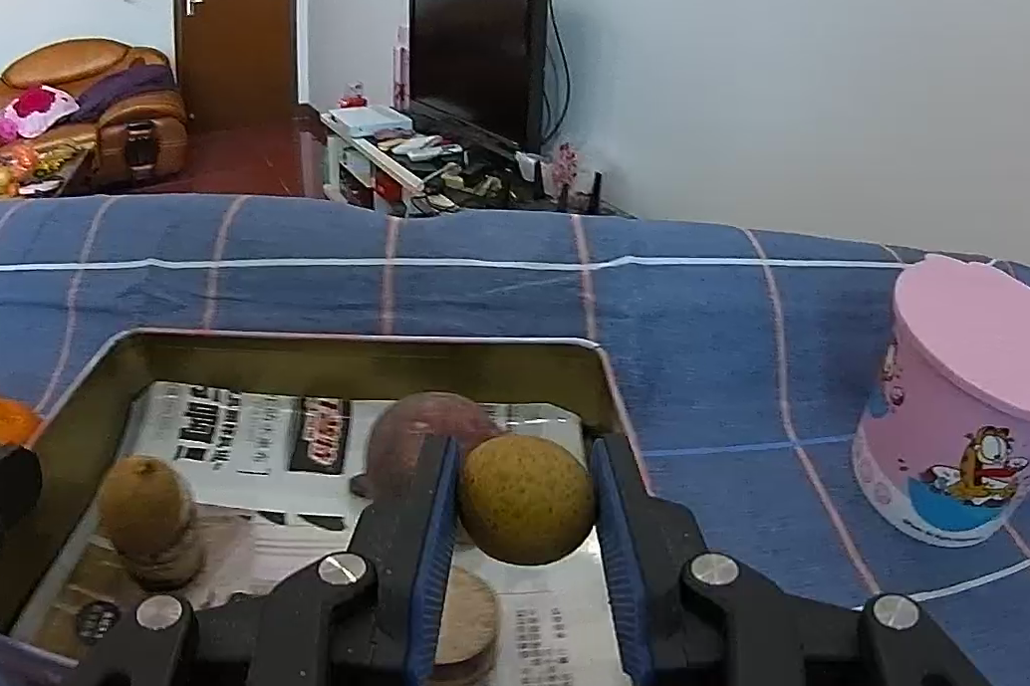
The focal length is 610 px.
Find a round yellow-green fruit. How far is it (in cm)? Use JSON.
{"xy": [526, 504], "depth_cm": 10.5}
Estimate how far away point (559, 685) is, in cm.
14.7
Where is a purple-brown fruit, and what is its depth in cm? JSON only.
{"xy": [426, 414], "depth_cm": 18.6}
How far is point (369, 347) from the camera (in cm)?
23.3
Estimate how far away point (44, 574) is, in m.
0.146
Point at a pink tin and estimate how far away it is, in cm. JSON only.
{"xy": [991, 378], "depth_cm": 15.8}
